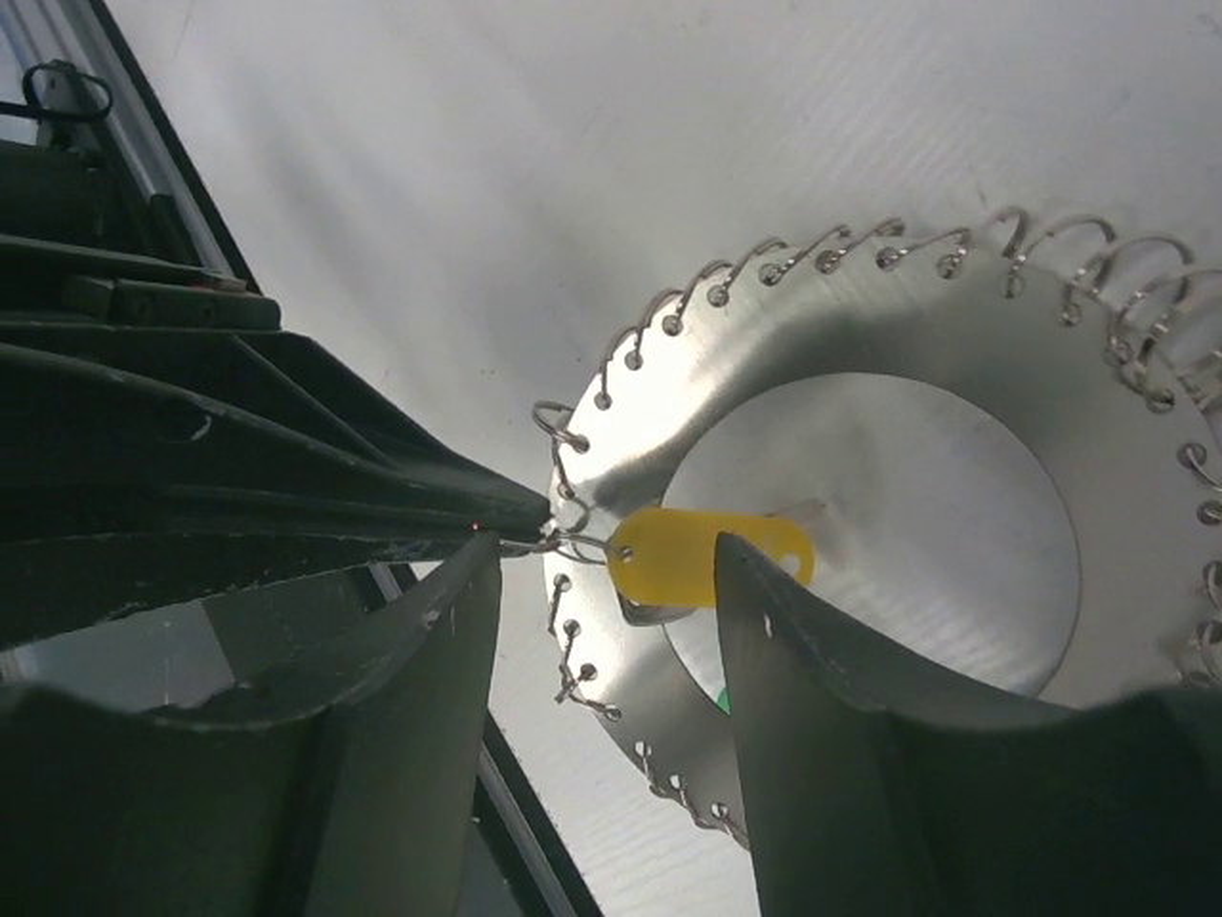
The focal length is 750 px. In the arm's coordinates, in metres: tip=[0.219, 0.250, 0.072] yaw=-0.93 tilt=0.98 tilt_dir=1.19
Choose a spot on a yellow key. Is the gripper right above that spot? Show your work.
Yellow key: at (659, 553)
Going straight down, the gripper lands at: (663, 537)
Offset right in the image ≈ 0.000 m
Offset up in the image ≈ -0.004 m
Image right, in the arm's axes = (cos(yaw), sin(yaw)) = (cos(-0.93), sin(-0.93)) = (0.598, -0.802)
Image up, in the arm's axes = (-sin(yaw), cos(yaw)) = (0.802, 0.598)
Move = offset right × image right + offset up × image up = 0.000 × (0.598, -0.802) + (-0.004) × (0.802, 0.598) = (-0.003, -0.002) m
New position = tip + move = (0.219, 0.250) + (-0.003, -0.002) = (0.216, 0.248) m
Distance to move = √((-0.003)² + (-0.002)²) = 0.004 m
Lined up (within 0.02 m)? 0.004 < 0.02, so yes
